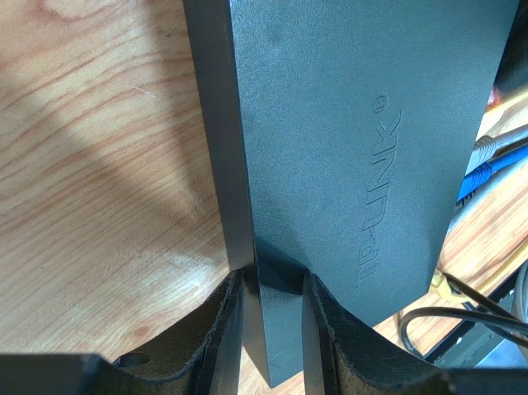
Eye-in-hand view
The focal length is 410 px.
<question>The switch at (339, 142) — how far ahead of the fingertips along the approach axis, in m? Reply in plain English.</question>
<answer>In the gripper's forward direction, the gap from the tips to the switch at (339, 142) measures 0.014 meters.</answer>
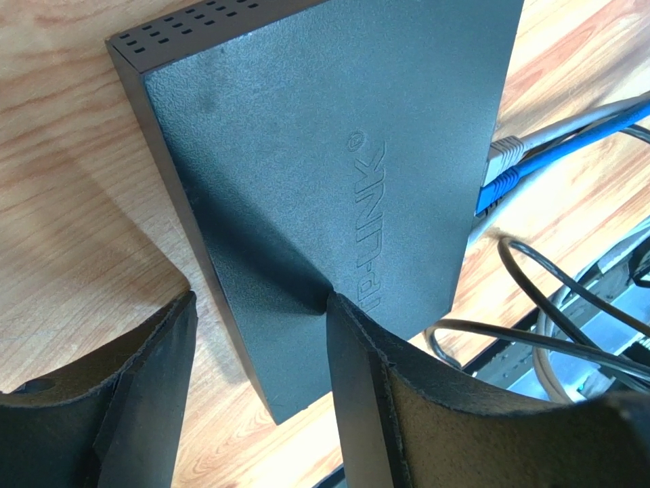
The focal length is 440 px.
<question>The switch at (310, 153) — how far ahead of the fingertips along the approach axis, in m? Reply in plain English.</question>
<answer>In the gripper's forward direction, the gap from the tips to the switch at (310, 153) measures 0.005 meters.</answer>
